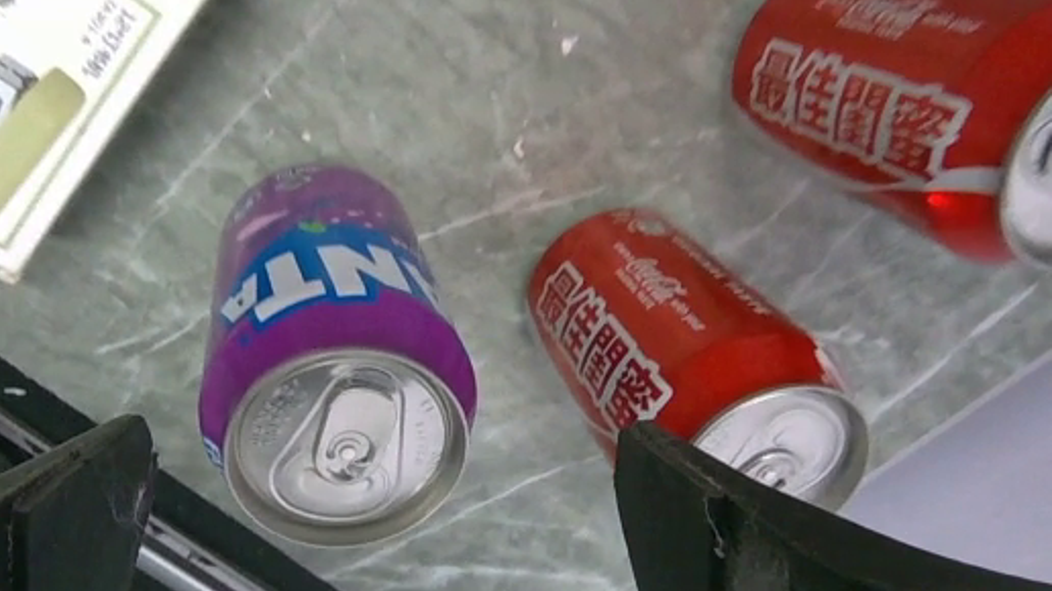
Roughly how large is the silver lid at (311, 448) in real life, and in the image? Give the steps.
Actual size ≈ 5.4 cm
Edges: (225, 448), (465, 448)
Size in pixels = 465 - 225 = 240 px
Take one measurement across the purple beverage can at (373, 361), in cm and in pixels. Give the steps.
Actual size ≈ 6.0 cm
Edges: (211, 340), (474, 375)
Size in pixels = sqrt((474 - 211)^2 + (375 - 340)^2) = 265 px
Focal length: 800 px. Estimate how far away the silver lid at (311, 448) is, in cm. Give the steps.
Distance = focal length * actual size / size in pixels = 800 * 5.4 / 240 = 18.0 cm
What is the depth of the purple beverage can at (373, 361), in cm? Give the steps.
Distance = focal length * actual size / size in pixels = 800 * 6.0 / 265 = 18.1 cm
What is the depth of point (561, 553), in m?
0.366
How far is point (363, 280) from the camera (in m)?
0.183
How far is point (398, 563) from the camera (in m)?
0.352
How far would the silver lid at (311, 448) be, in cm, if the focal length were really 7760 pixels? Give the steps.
Distance = focal length * actual size / size in pixels = 7760 * 5.4 / 240 = 174.6 cm
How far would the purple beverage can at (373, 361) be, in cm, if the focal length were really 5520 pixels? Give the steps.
Distance = focal length * actual size / size in pixels = 5520 * 6.0 / 265 = 125.0 cm
